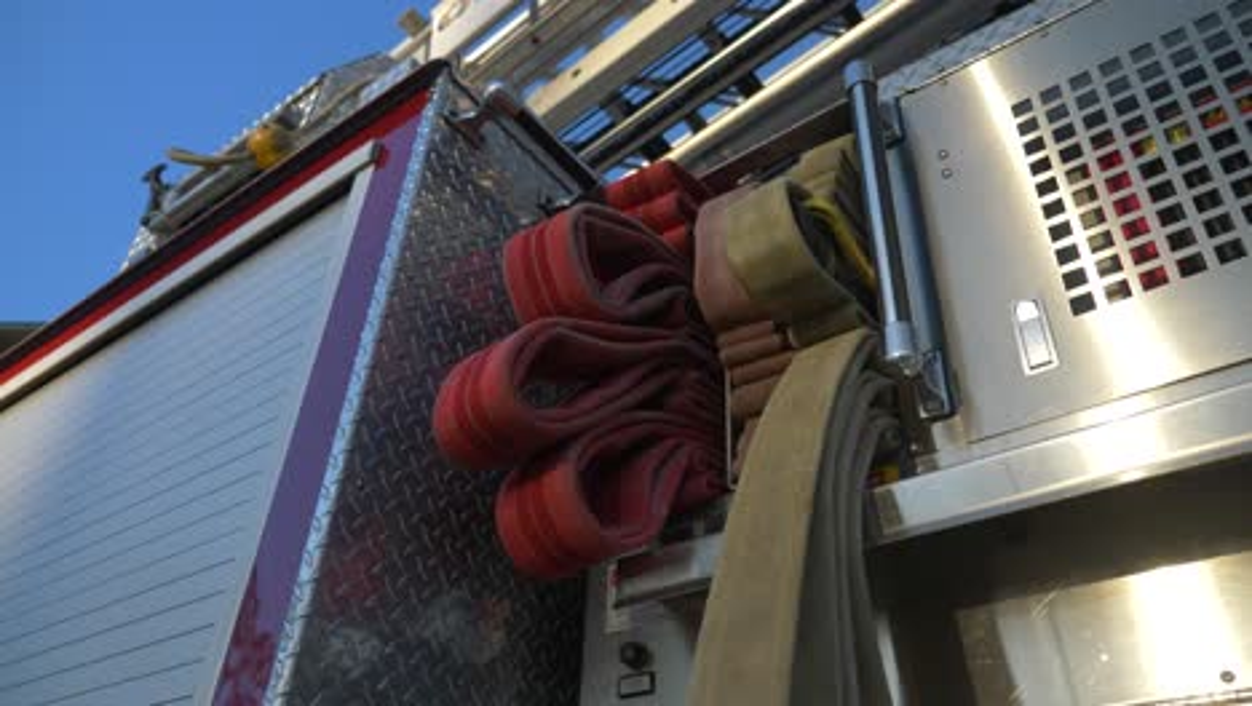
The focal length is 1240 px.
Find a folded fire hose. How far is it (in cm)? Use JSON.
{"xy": [595, 389], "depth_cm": 116.4}
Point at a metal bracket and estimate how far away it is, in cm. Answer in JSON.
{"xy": [881, 220], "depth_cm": 118.1}
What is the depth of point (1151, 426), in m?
0.930
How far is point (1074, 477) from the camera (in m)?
0.940
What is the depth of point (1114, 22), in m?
1.195
